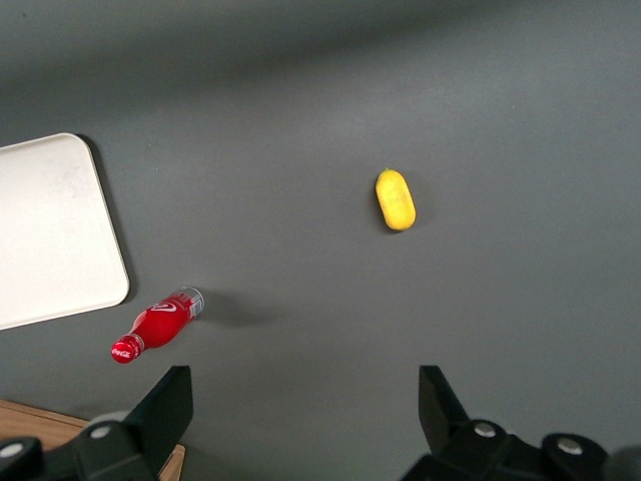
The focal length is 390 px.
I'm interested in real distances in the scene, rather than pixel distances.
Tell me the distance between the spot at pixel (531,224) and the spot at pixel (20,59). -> 79.3 cm.
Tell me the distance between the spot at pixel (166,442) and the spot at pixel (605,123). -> 68.4 cm.
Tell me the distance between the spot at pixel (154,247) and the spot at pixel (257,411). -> 31.0 cm.
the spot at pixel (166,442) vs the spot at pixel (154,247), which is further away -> The spot at pixel (154,247).
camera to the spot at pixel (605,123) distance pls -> 56.4 cm.
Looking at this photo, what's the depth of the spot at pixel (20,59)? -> 55.6 cm.
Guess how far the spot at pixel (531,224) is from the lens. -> 58.3 cm.
